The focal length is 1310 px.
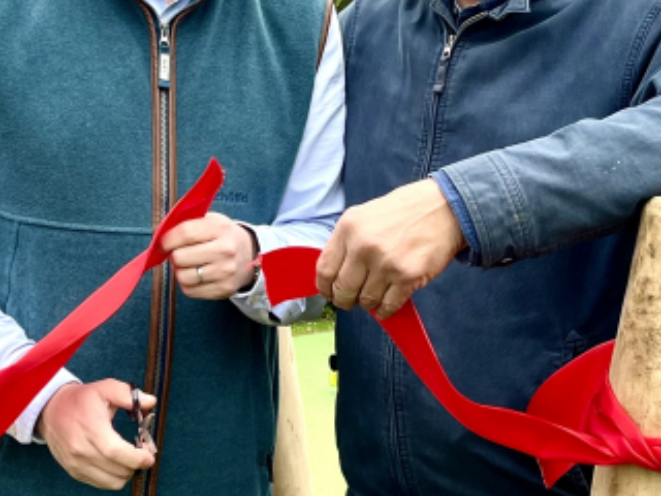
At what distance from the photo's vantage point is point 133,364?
2033 mm

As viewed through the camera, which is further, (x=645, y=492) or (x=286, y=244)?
(x=286, y=244)

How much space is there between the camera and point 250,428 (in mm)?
2157

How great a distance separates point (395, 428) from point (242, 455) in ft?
0.83

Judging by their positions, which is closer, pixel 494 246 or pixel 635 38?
pixel 494 246

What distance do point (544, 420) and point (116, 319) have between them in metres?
0.68

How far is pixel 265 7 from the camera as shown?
7.14ft

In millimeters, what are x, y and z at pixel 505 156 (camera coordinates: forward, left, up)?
(1651, -220, 116)

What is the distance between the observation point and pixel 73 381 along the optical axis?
191cm

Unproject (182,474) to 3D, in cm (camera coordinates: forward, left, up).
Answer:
(208, 23, -36)

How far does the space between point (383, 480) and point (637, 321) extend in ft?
2.42

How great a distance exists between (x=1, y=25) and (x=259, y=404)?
29.2 inches

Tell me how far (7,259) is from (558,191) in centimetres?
87

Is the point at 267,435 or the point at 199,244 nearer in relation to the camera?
the point at 199,244

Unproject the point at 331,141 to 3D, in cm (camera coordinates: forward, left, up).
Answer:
(220, 0, 18)

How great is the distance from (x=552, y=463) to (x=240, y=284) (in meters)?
0.51

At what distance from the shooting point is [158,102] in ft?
6.66

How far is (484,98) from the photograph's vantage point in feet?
6.85

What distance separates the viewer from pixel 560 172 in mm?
1631

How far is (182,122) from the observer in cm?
205

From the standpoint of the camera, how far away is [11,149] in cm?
199
